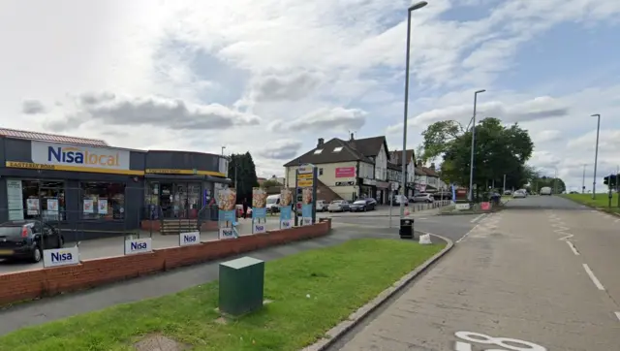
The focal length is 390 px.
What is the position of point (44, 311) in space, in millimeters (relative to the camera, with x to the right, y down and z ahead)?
(-4663, 2387, 6914)

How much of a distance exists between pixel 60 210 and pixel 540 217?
30683 mm

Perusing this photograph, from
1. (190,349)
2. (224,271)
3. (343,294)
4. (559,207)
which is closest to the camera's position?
(190,349)

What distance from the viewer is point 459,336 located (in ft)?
19.6

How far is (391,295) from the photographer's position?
8.32 metres

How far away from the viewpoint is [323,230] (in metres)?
19.9

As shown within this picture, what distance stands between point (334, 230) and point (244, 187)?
43156mm

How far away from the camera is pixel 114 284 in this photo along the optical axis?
8.89 m

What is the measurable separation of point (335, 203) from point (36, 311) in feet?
130

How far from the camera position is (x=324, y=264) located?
1100cm

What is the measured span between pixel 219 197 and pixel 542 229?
17.8 m

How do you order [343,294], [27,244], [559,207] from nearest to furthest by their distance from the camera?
[343,294]
[27,244]
[559,207]

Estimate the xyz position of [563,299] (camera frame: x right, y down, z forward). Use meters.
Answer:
(5.30, 2.58, 8.25)

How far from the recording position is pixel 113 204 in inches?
798

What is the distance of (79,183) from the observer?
19125mm

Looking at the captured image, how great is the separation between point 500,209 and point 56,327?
40.8 m

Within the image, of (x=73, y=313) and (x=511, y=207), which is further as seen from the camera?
(x=511, y=207)

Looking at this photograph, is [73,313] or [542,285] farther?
[542,285]

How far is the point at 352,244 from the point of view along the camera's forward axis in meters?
15.6

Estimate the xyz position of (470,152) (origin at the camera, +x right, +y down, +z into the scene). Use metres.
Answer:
(19.00, -2.70, 46.72)

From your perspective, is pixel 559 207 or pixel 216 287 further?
pixel 559 207

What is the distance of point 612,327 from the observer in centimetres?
647

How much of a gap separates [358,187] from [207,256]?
45.3 meters
